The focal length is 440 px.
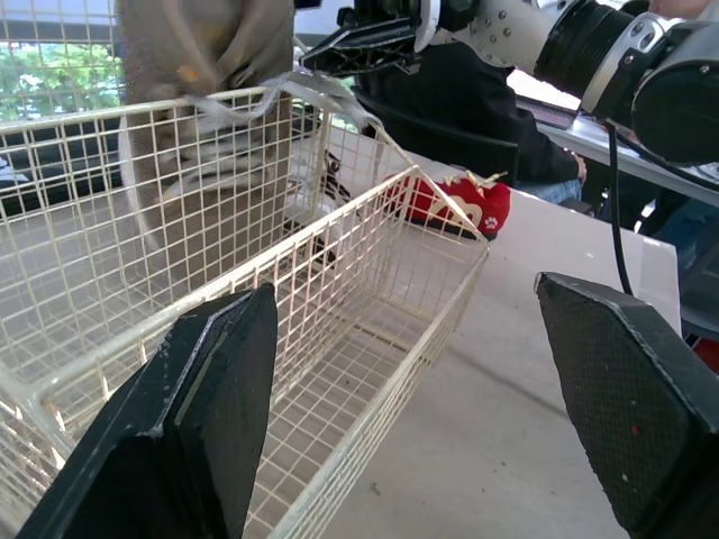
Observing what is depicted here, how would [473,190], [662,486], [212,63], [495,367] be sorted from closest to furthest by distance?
[662,486], [212,63], [495,367], [473,190]

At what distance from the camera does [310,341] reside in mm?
320

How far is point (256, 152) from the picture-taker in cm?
29.4

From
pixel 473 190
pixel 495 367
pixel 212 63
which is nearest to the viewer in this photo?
pixel 212 63

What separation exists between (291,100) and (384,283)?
0.177 metres

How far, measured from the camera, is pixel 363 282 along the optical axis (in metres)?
0.382

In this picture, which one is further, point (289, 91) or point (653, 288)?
point (653, 288)

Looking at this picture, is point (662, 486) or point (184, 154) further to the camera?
point (184, 154)

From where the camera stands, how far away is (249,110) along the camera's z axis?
25.4cm

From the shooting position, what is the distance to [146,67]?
8.69 inches

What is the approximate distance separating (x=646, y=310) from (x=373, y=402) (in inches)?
5.79

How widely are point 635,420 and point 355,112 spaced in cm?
24.7

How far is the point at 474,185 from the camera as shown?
49.6cm

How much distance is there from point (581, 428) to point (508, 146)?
2.738ft

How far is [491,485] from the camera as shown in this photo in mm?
260

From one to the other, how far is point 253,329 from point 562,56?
286 mm

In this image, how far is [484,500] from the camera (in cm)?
25.1

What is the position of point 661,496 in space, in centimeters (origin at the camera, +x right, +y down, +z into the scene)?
(4.2, 3.2, 6.1)

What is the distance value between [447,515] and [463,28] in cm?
31.1

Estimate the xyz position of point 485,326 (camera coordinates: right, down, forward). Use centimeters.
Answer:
(10.7, 5.0, 38.5)

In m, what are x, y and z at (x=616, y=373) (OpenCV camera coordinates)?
(0.040, 0.017, 0.070)

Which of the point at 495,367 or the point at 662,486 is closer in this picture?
the point at 662,486

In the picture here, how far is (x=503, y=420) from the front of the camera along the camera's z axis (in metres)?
0.303
